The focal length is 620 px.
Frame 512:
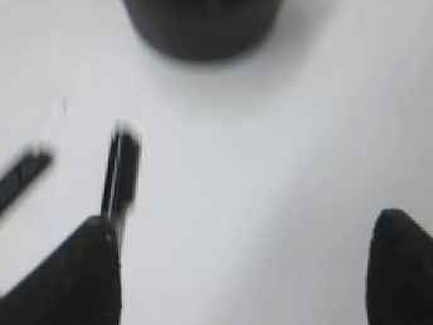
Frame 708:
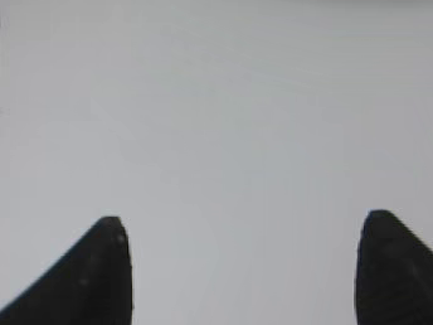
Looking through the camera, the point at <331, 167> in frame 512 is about 30.4 centimetres away.
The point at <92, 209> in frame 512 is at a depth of 30.2 centimetres.
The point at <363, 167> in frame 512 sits 30.4 centimetres from the camera.
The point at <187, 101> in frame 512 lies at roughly 30.8 centimetres from the camera.
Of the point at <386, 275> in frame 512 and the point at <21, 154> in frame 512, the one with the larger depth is the point at <21, 154> in frame 512.
